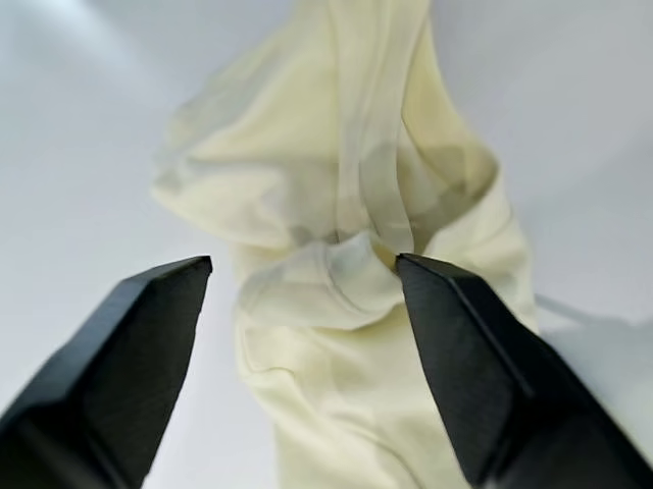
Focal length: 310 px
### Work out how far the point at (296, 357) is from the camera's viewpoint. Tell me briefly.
That's 0.147m.

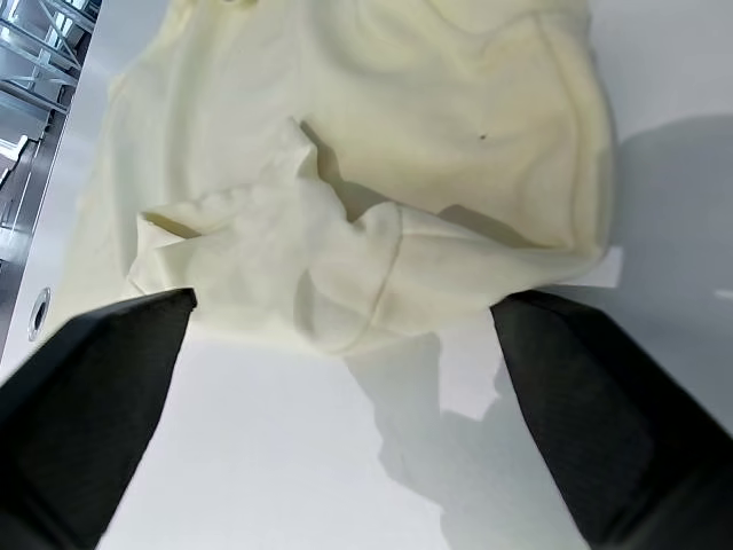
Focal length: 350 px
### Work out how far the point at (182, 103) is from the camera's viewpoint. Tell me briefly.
That's 0.261m.

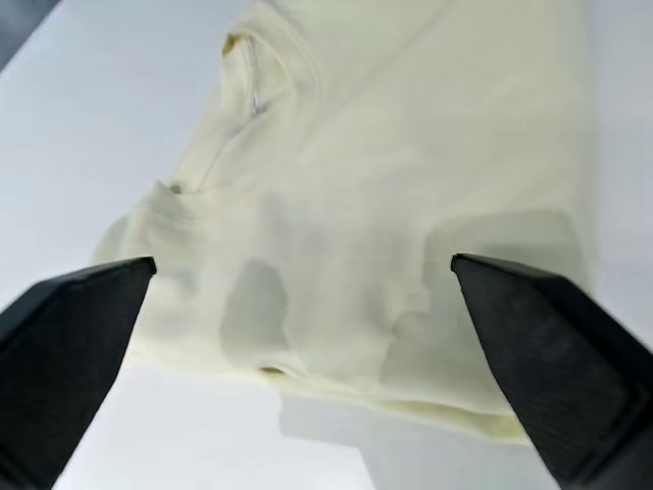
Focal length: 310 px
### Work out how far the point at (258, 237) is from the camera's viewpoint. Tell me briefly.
That's 0.147m.

